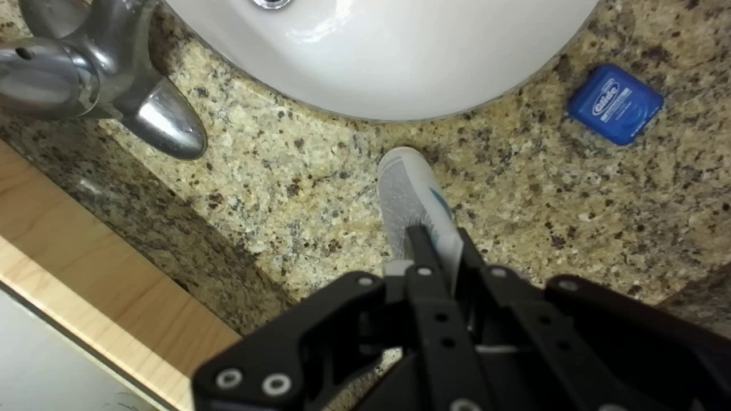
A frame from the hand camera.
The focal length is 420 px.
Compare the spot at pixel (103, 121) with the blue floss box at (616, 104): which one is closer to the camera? The blue floss box at (616, 104)
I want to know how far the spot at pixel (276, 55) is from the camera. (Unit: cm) About 31.1 cm
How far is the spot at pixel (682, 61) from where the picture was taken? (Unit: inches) About 11.3 in
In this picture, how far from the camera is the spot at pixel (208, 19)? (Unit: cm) About 30.5 cm
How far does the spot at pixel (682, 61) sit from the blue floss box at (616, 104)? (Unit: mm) About 56 mm
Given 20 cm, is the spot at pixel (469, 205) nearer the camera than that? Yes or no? No
